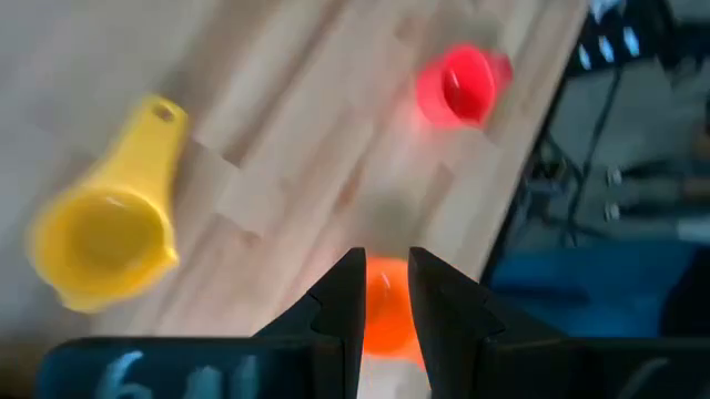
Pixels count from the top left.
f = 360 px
How far back from the orange cup @ (385, 323) is the surface at (590, 95) along the optical axis, in centimeters? Answer: 141.5cm.
Measure how far the surface at (133, 195) and the surface at (590, 95) are from each other. In centimeters, please. Answer: 208.1cm.
Compared with the surface at (572, 109), is the surface at (34, 20) farther from the camera? True or false? Answer: False.
Tell me the distance from the viewpoint to the yellow cup @ (105, 226). In centimeters, please. Answer: 24.9cm.
How far does the surface at (133, 195) lie from the point of view of this shot, in centimeters? Answer: 23.0cm.
